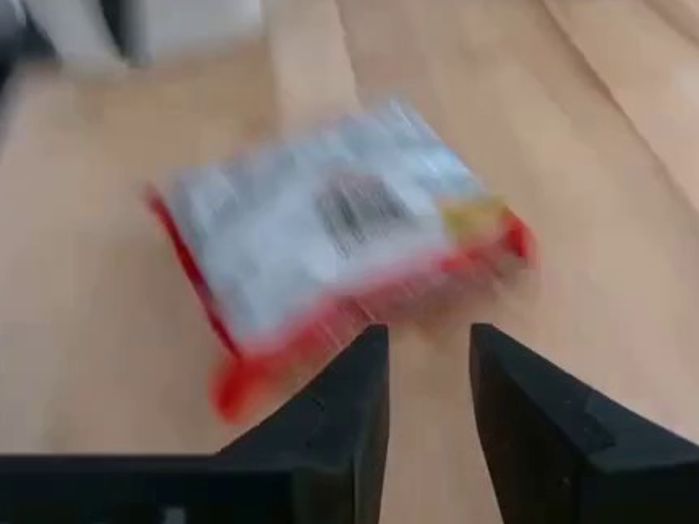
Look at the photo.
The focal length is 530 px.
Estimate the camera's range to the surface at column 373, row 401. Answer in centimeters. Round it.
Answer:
7 centimeters
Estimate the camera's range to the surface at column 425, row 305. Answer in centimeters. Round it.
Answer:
21 centimeters
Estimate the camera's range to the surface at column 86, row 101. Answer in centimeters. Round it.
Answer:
31 centimeters
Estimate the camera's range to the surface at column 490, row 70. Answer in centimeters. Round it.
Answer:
31 centimeters
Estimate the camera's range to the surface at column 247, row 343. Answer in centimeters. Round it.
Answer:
17 centimeters
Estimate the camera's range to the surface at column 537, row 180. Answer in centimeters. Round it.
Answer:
25 centimeters
